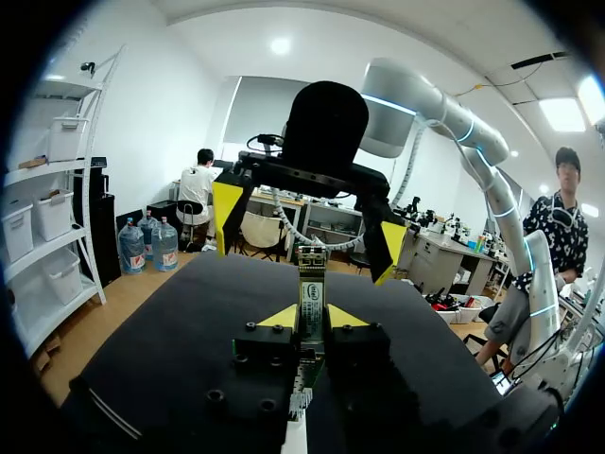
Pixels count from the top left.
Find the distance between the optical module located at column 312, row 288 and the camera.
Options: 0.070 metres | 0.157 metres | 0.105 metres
0.105 metres
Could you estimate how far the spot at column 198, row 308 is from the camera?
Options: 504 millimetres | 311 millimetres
311 millimetres
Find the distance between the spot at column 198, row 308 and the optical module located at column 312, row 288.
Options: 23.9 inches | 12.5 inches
12.5 inches
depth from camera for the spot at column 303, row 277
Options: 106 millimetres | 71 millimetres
106 millimetres
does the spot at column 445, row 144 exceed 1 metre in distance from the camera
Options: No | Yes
Yes
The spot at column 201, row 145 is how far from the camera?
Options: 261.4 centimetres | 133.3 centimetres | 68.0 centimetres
261.4 centimetres
